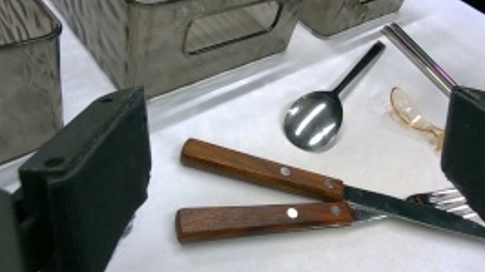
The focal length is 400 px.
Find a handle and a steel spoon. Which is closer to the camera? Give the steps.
Handle: pixel (205, 223), depth: about 19.9 cm
Steel spoon: pixel (316, 112), depth: about 28.1 cm
Depths: 19.9 < 28.1
Closer to the camera: handle
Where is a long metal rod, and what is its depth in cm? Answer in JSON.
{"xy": [392, 31], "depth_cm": 41.0}
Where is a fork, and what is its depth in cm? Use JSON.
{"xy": [447, 199], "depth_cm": 26.3}
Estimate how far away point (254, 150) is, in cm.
25.4
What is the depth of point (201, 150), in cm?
23.1
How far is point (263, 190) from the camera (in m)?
0.234
